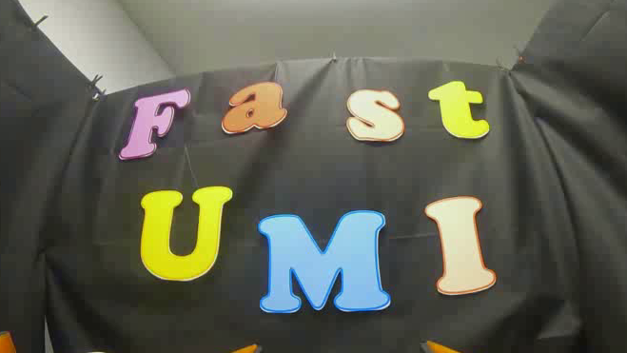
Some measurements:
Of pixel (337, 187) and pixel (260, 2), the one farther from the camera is pixel (260, 2).
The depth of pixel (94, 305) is 725mm.
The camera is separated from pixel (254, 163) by 950mm.
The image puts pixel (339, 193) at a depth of 866mm.
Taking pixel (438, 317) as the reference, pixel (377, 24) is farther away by 1748mm.
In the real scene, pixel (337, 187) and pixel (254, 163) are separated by 278mm, point to point.
